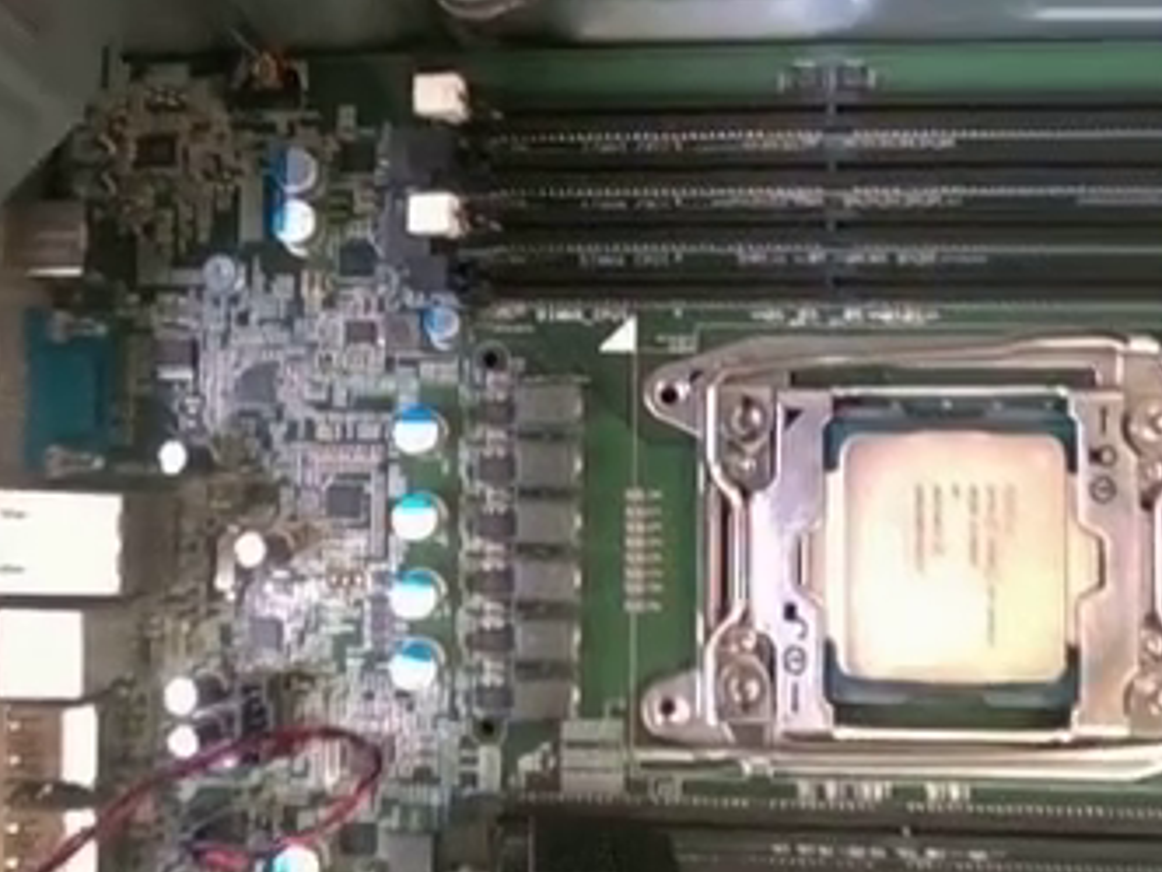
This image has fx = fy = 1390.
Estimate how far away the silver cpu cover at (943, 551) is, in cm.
24.0
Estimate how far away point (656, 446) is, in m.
0.25
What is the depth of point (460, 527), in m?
0.25
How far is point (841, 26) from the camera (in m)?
0.24
